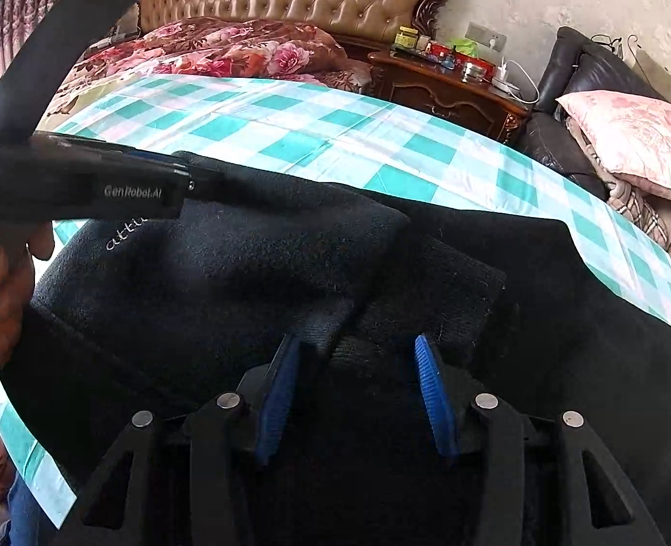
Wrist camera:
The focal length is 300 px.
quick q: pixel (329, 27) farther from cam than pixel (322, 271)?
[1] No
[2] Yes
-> 2
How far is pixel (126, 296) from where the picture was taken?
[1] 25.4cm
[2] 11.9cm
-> 2
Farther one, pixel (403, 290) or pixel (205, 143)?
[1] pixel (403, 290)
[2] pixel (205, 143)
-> 2
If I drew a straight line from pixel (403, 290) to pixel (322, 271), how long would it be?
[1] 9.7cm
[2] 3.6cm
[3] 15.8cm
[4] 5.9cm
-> 2
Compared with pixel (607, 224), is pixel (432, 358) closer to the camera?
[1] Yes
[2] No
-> 1
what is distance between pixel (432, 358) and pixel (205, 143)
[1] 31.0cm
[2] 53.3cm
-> 1
